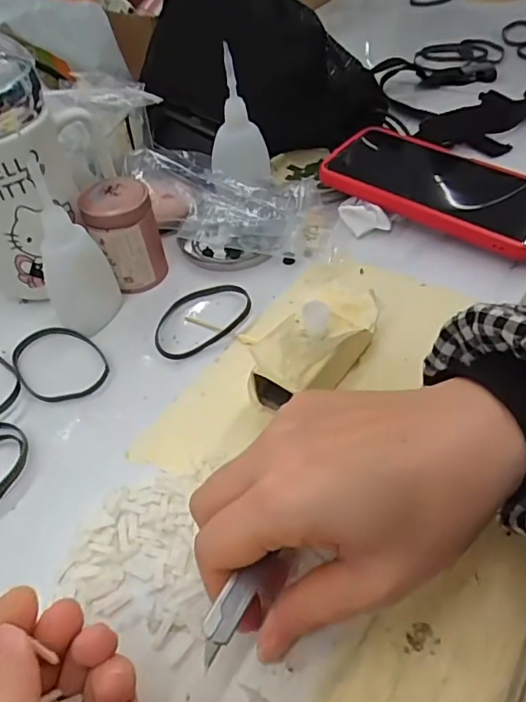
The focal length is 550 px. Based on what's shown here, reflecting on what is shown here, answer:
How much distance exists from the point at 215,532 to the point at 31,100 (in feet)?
0.873

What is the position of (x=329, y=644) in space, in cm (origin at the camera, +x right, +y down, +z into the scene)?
(2.6, 11.6, 21.9)

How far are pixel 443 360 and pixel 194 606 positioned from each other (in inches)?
5.96

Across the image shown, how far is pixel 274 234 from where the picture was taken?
0.377 m

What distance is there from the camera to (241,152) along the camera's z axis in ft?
1.351

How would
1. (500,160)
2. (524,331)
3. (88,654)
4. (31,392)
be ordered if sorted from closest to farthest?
1. (88,654)
2. (524,331)
3. (31,392)
4. (500,160)

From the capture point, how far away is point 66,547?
0.832 feet

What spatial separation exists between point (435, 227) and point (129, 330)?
220mm

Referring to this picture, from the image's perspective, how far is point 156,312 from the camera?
363 millimetres

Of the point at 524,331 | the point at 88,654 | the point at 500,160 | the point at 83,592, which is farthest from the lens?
the point at 500,160

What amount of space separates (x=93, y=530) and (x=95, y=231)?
182mm

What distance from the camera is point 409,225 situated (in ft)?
1.300

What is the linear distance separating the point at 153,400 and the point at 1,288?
16.4cm

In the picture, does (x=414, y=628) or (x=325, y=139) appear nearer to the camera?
(x=414, y=628)

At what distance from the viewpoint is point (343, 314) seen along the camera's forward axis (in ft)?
0.976

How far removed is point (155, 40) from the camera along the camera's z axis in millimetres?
536

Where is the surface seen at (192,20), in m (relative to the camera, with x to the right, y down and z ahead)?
(-0.065, -0.303, 0.492)

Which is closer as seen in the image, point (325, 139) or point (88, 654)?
point (88, 654)

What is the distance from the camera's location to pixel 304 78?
443mm

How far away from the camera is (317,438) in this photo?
0.200 m

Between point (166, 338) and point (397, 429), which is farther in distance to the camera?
point (166, 338)

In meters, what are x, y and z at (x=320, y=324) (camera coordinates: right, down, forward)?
(0.030, -0.014, 0.284)

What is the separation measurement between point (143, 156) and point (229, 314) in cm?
13.5
